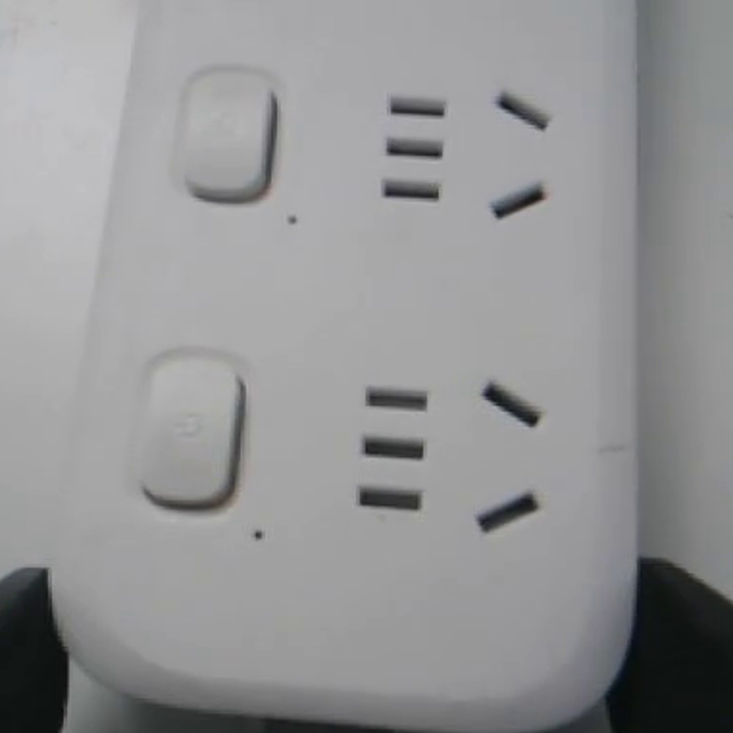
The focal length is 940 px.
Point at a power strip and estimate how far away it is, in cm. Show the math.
Location: (349, 501)
Endpoints: (85, 366), (631, 366)
Size in the image = 631 - 85 = 546 px
Real size ≈ 6.3 cm
Distance = focal length * real size / size in the image = 940 * 6.3 / 546 = 10.8 cm
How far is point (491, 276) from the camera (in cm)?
11.1
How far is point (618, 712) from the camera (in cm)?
11.6
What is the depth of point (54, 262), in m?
0.156
